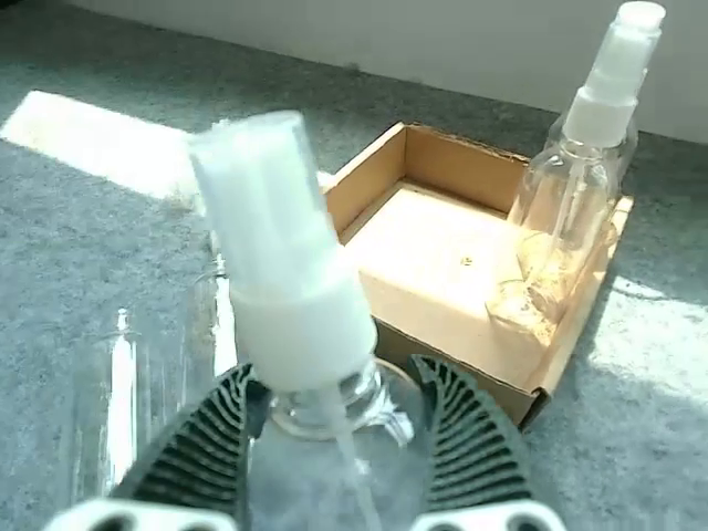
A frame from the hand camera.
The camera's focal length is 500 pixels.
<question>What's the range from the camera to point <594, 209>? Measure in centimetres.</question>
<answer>21.7 centimetres</answer>
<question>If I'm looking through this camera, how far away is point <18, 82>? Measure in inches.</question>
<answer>18.5 inches</answer>
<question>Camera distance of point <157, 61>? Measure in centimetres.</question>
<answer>49.9 centimetres</answer>
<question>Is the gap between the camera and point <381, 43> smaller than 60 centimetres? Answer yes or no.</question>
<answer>Yes</answer>
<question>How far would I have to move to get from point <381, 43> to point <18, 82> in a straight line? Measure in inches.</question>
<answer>13.5 inches</answer>
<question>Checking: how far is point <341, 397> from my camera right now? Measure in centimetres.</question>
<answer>9.7 centimetres</answer>
